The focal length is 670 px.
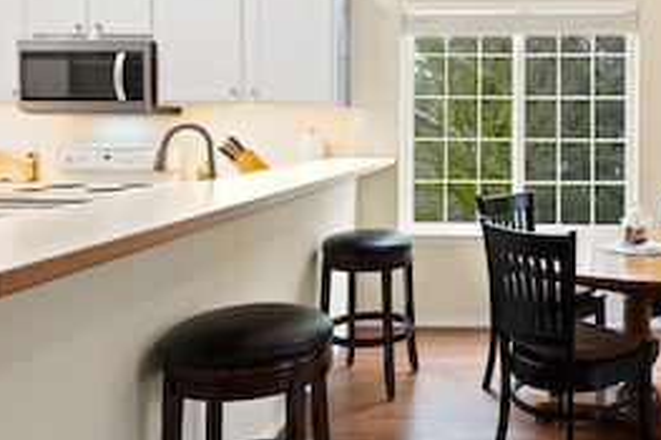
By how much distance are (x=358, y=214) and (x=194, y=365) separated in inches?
107

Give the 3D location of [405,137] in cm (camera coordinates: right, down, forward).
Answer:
(52, -55, 436)

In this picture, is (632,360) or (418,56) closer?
(632,360)

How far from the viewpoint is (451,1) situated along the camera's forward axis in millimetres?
4119

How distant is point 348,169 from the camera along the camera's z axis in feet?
10.7

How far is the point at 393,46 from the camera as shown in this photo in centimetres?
426

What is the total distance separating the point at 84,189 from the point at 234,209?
2694 mm

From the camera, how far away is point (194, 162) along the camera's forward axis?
4606 millimetres

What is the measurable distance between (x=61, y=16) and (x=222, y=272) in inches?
106

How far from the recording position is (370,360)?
388cm

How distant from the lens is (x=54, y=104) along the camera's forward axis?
4381 millimetres

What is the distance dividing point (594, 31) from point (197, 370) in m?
3.27

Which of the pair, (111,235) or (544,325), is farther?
(544,325)

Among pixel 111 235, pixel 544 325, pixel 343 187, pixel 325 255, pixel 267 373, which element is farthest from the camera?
pixel 343 187

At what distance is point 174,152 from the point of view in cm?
455

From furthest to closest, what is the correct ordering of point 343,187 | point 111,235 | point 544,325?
point 343,187, point 544,325, point 111,235

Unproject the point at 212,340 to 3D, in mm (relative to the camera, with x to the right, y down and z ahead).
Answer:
(-265, 292, 1839)

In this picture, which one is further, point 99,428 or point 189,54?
point 189,54

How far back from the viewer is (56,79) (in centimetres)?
435

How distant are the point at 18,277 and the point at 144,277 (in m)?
0.78

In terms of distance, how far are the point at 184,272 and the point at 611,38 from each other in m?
3.14

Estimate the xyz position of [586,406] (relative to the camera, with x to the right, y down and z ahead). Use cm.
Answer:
(114, 82, 287)

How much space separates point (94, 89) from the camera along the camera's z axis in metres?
4.30
